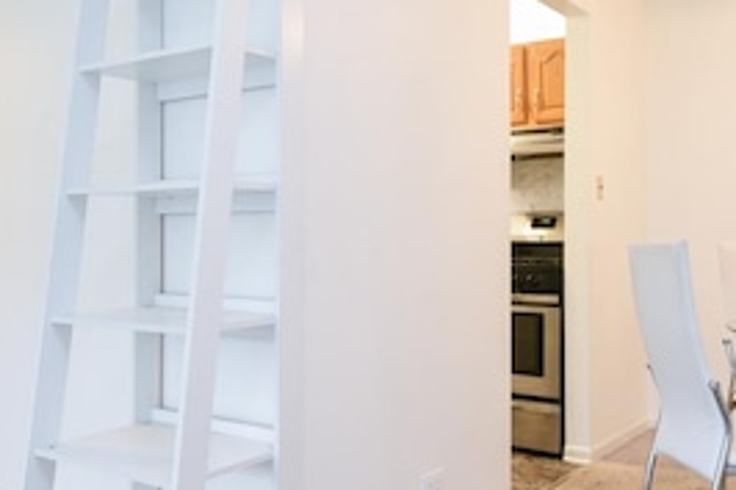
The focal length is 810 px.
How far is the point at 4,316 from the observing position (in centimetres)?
311

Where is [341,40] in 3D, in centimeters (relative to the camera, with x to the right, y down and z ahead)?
(-6, -59, 233)

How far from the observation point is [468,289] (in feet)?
9.46

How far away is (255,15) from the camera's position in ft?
7.64

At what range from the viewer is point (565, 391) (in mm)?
3852

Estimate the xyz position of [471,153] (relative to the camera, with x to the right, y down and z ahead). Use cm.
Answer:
(39, -33, 289)

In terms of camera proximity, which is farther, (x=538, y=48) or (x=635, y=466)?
(x=538, y=48)

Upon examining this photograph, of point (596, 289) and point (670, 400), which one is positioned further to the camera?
point (596, 289)

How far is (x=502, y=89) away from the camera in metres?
3.07

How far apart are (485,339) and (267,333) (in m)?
1.02

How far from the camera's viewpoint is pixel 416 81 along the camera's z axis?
103 inches

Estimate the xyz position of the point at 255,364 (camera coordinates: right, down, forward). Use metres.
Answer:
(-0.30, 0.33, 2.34)

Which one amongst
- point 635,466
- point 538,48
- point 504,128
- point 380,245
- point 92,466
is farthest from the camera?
point 538,48

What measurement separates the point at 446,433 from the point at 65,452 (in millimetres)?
1187

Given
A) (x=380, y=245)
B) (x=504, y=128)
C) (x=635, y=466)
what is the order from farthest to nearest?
(x=635, y=466), (x=504, y=128), (x=380, y=245)

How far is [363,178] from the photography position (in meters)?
2.41

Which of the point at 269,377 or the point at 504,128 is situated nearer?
the point at 269,377

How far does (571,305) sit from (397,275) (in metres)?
1.59

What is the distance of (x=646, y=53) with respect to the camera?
4.42 metres

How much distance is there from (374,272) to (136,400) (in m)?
0.79

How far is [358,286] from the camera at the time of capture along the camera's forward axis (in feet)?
7.81

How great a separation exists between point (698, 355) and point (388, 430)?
948 millimetres

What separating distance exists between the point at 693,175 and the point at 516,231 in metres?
1.03
